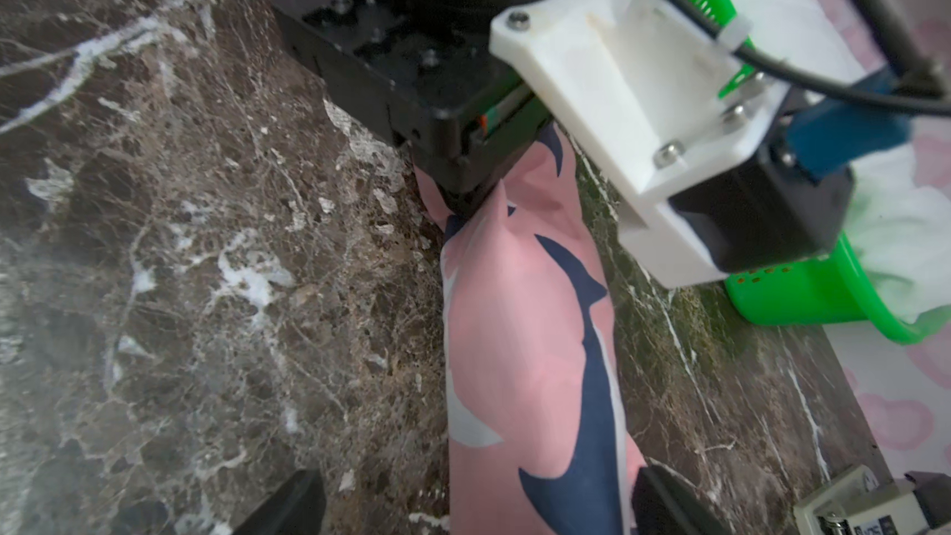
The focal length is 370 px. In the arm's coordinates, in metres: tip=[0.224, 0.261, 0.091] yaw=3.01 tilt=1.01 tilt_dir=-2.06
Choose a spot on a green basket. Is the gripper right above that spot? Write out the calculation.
Green basket: pixel (820, 289)
Where the gripper would land: (385, 482)
Error right in the image ≈ 0.285 m
Error up in the image ≈ 0.117 m
Image right, in the arm's axes = (cos(yaw), sin(yaw)) = (cos(3.01), sin(3.01)) = (-0.991, 0.131)
Image up, in the arm's axes = (-sin(yaw), cos(yaw)) = (-0.131, -0.991)
Move = error right × image right + error up × image up = 0.285 × (-0.991, 0.131) + 0.117 × (-0.131, -0.991) = (-0.298, -0.079) m
Goal = tip + move = (0.224, 0.261) + (-0.298, -0.079) = (-0.074, 0.182) m
Length of the move = √((-0.298)² + (-0.079)²) = 0.308 m
Lined up (within 0.02 m)? 0.308 ≥ 0.02, so no
